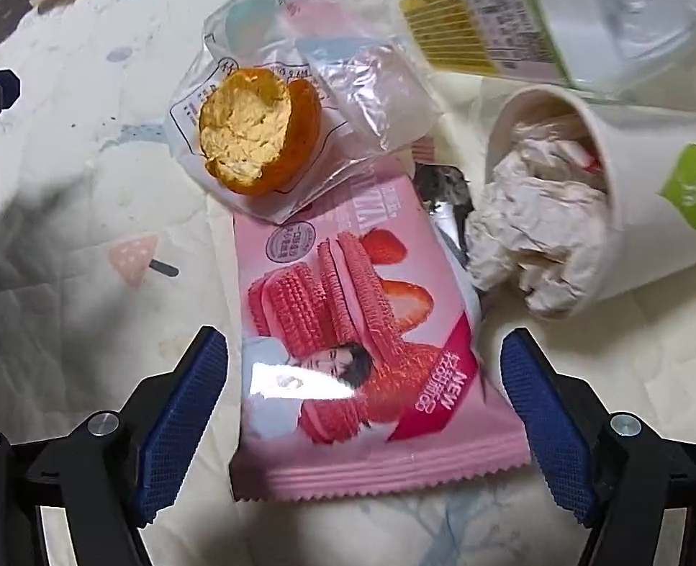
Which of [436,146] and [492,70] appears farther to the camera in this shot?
[436,146]

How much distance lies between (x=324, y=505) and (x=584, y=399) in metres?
0.08

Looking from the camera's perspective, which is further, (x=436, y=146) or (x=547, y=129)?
(x=436, y=146)

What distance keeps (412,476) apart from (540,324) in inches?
2.62

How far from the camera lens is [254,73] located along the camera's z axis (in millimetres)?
154

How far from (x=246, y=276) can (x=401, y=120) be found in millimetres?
75

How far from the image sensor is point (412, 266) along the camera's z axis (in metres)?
0.12

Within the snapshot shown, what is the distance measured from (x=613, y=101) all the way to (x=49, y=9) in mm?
549

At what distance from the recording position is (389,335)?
0.361 feet

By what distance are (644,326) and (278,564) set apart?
0.460 ft

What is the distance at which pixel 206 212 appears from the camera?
175 mm

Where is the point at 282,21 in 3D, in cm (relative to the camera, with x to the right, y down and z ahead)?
(-3.1, -11.7, 17.5)

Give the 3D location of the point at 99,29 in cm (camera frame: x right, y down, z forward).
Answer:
(-21.9, -20.8, 29.1)

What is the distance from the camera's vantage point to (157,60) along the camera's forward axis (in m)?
0.24

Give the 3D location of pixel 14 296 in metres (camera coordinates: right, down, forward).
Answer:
(-0.159, 0.013, 0.169)

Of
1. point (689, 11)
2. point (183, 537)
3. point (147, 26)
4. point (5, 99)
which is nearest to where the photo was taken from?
point (689, 11)

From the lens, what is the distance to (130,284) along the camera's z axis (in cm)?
16.4

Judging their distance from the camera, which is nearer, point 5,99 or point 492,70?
point 492,70

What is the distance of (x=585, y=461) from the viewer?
0.07 m

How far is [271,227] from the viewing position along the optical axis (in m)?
0.15

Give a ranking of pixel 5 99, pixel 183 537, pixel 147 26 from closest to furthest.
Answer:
pixel 183 537, pixel 5 99, pixel 147 26

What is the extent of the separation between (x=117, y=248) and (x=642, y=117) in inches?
7.67

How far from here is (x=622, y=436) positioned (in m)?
0.07
